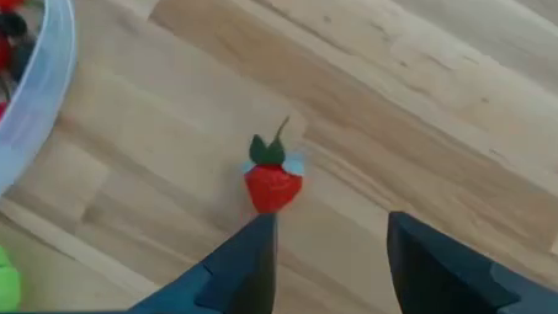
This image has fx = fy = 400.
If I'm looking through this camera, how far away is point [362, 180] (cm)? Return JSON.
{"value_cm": 24.1}
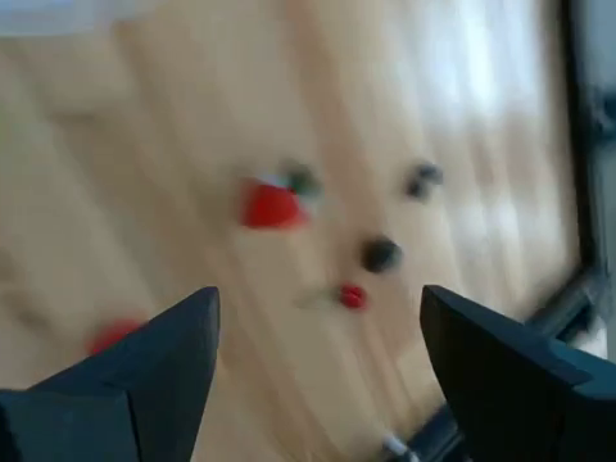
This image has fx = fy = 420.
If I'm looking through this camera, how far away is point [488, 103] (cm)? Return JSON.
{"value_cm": 35.4}
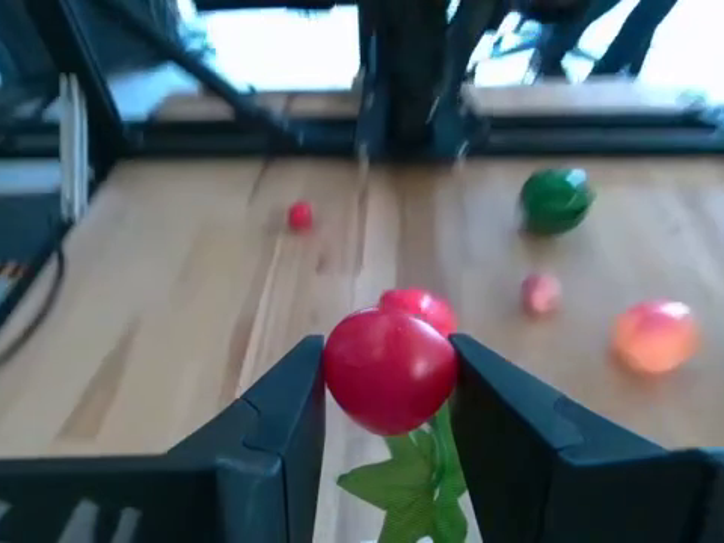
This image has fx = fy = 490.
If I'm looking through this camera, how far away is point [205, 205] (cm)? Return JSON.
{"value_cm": 53.1}
